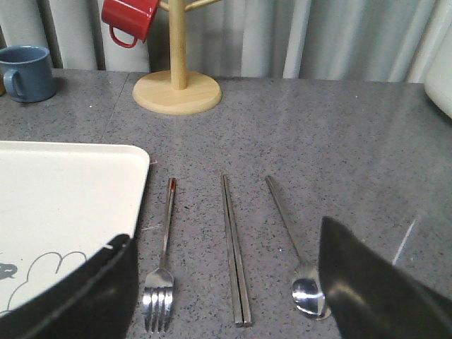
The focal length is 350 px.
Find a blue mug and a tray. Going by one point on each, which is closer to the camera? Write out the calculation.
Blue mug: at (29, 81), depth ≈ 52.4 cm
Tray: at (71, 195), depth ≈ 38.6 cm
Comparison: 38.6 < 52.4
Closer to the camera: tray
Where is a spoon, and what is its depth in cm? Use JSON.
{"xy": [308, 296], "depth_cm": 30.3}
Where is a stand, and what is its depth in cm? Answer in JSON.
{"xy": [179, 91], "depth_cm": 58.1}
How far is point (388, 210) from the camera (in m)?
0.401
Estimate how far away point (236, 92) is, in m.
0.616
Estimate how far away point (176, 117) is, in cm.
53.8
